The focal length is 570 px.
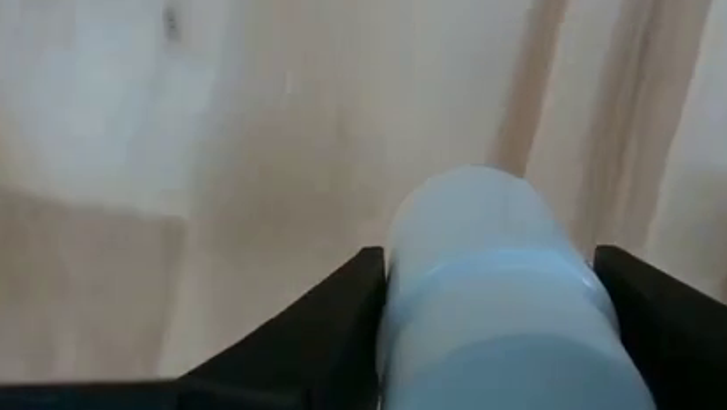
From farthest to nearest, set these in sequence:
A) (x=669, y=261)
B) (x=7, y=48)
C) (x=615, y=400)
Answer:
(x=669, y=261)
(x=7, y=48)
(x=615, y=400)

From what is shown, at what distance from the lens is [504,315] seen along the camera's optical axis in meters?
0.071

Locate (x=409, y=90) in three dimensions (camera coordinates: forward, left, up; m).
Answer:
(0.157, -0.013, 0.032)

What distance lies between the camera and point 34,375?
167 mm

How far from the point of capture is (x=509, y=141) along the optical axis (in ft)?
0.530

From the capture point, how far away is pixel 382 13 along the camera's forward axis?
153 millimetres

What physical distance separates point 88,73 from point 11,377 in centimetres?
8.3

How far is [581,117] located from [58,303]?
6.01 inches

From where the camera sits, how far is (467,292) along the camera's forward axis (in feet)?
0.251

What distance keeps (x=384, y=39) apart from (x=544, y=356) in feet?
0.356

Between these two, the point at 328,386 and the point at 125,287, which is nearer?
the point at 328,386

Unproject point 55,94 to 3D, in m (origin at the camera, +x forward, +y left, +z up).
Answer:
(0.153, 0.076, 0.028)

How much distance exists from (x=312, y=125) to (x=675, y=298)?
106 millimetres

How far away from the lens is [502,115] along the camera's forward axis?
0.160 metres

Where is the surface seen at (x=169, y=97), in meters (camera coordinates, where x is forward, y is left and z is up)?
(0.154, 0.049, 0.028)

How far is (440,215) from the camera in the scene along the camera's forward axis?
0.105 meters

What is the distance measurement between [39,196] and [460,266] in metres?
0.122

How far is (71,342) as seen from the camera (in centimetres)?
16.5

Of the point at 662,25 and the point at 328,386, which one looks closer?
the point at 328,386

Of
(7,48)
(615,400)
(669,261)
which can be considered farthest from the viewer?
(669,261)

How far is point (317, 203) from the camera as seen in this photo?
0.162 m

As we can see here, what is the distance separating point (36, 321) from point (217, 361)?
4.61 inches

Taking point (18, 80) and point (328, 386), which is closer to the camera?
point (328, 386)
